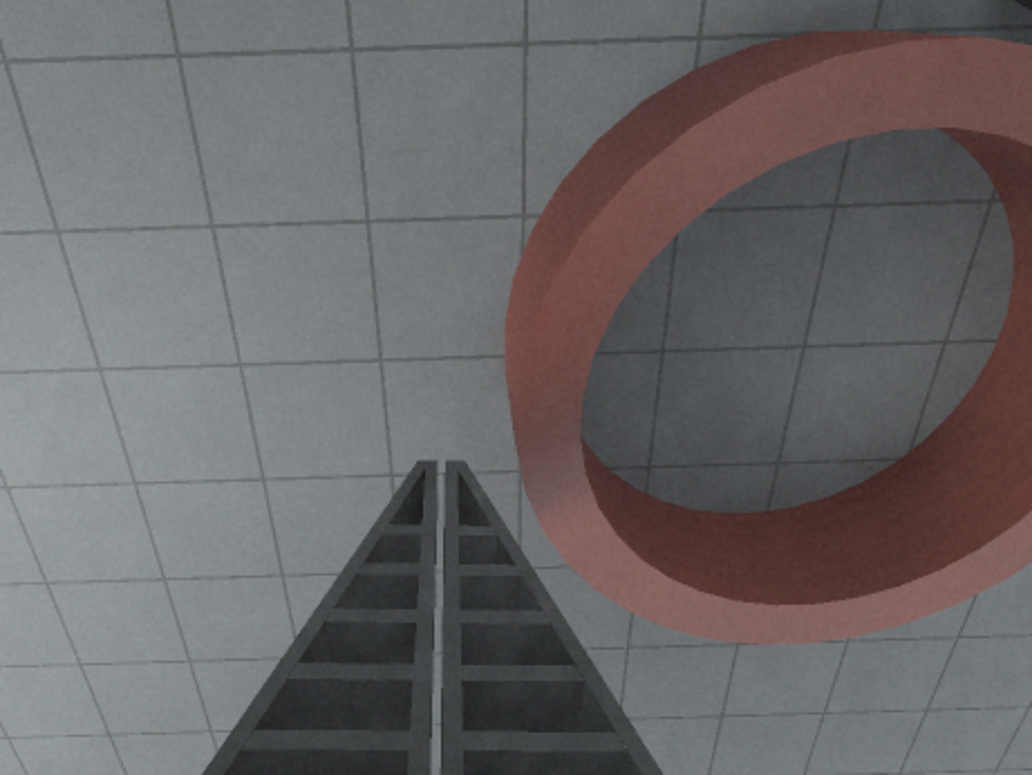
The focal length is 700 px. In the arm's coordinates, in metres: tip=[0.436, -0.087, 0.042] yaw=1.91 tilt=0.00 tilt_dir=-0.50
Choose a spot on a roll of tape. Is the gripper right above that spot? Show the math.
Roll of tape: at (1006, 435)
Going straight down, the gripper lands at: (442, 425)
Error right in the picture ≈ 0.094 m
Error up in the picture ≈ 0.007 m
Picture right, in the arm's axes = (cos(yaw), sin(yaw)) = (cos(1.91), sin(1.91)) = (-0.333, 0.943)
Picture up, in the arm's axes = (-sin(yaw), cos(yaw)) = (-0.943, -0.333)
Move = error right × picture right + error up × picture up = 0.094 × (-0.333, 0.943) + 0.007 × (-0.943, -0.333) = (-0.038, 0.086) m
Goal = tip + move = (0.436, -0.087) + (-0.038, 0.086) = (0.398, -0.001) m
Length of the move = √((-0.038)² + 0.086²) = 0.094 m
Lined up (within 0.02 m)? 0.094 ≥ 0.02, so no
